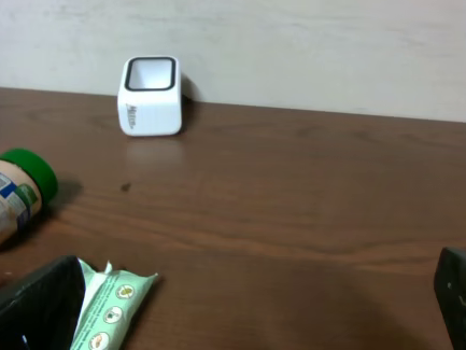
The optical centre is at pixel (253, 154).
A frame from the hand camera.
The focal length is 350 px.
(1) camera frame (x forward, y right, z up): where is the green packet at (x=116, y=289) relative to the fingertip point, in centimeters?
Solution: [16.0, -10.0, -6.4]
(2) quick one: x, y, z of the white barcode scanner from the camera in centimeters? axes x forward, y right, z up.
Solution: [48.8, -14.4, 8.3]
